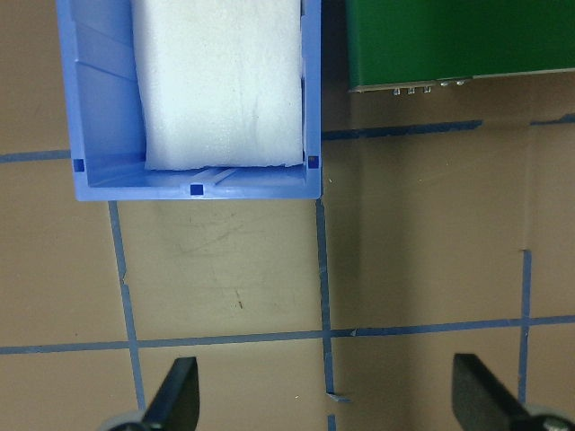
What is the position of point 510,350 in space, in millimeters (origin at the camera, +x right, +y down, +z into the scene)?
(272, 165, 513)

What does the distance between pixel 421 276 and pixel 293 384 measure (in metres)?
0.210

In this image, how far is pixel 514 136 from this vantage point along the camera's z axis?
1.523 ft

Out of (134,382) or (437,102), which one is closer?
(437,102)

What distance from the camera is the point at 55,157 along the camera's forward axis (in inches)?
18.77

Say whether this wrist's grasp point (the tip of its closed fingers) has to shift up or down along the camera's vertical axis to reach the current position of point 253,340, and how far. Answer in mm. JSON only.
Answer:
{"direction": "down", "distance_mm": 96}

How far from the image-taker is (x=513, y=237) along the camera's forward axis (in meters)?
0.486

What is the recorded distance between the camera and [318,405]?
53.1cm

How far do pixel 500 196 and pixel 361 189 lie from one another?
0.523ft

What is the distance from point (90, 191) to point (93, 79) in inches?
3.76

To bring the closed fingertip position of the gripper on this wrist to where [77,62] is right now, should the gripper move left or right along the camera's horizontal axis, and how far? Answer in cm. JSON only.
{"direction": "left", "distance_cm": 18.0}

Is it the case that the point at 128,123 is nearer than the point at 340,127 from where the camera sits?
Yes

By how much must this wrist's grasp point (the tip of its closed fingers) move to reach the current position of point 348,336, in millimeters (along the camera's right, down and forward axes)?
(59, 89, 352)

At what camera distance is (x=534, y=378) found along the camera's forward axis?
0.520 m

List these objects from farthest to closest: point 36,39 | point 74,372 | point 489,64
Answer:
point 74,372 → point 36,39 → point 489,64

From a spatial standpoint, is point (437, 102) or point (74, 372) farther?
point (74, 372)

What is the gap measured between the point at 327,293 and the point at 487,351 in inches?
8.35

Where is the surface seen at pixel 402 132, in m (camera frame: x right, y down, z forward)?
(0.125, -0.095, 0.465)

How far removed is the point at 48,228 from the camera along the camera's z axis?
0.493 meters

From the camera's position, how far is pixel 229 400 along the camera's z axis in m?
0.532

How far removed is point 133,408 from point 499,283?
48.3 cm

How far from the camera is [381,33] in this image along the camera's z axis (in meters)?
0.376

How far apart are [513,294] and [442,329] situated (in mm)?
94

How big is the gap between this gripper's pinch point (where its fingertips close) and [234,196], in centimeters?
20.1

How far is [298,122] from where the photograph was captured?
1.410 feet

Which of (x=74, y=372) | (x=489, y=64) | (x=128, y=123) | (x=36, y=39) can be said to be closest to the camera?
(x=489, y=64)

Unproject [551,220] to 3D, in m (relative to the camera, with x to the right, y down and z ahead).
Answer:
(0.303, 0.004, 0.482)
